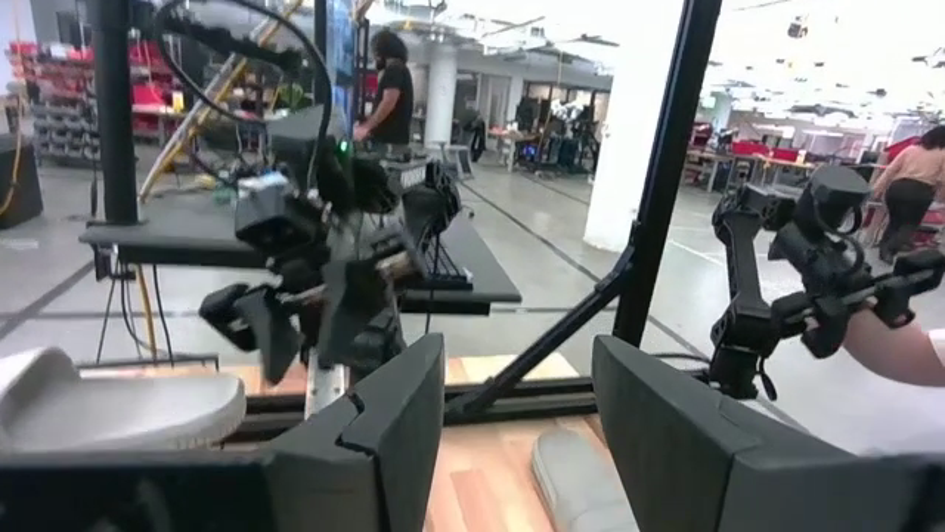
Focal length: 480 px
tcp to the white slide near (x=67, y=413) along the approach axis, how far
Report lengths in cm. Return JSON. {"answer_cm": 20}
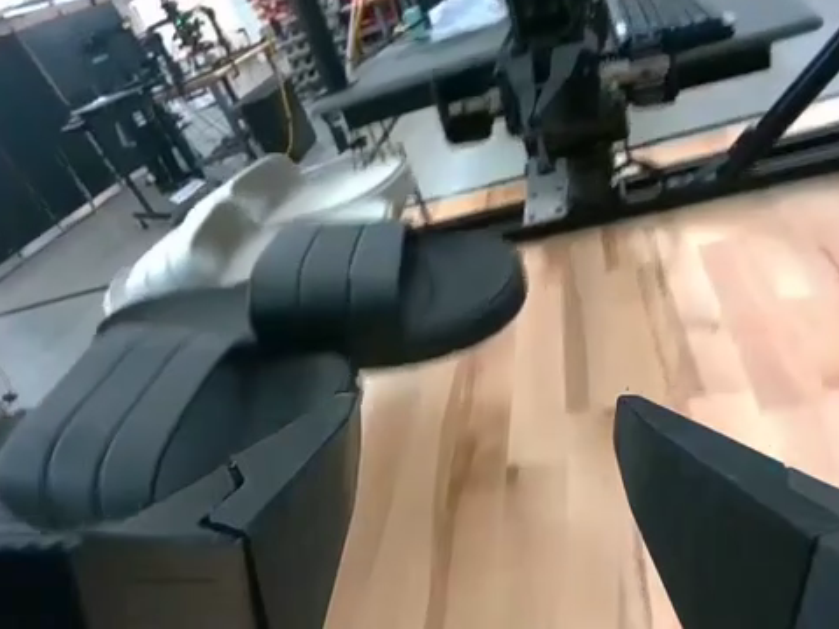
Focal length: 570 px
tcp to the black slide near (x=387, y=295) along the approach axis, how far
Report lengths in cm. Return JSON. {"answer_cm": 18}
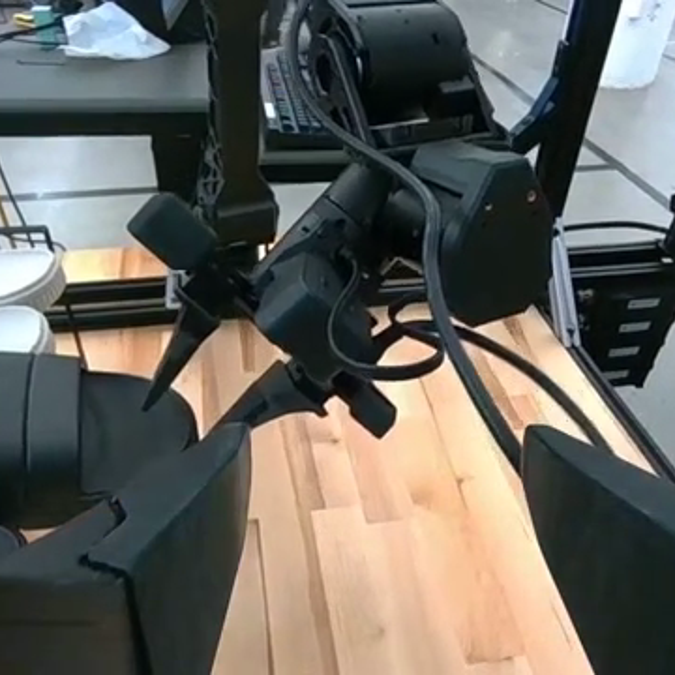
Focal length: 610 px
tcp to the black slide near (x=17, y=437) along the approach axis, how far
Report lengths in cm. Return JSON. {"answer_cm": 17}
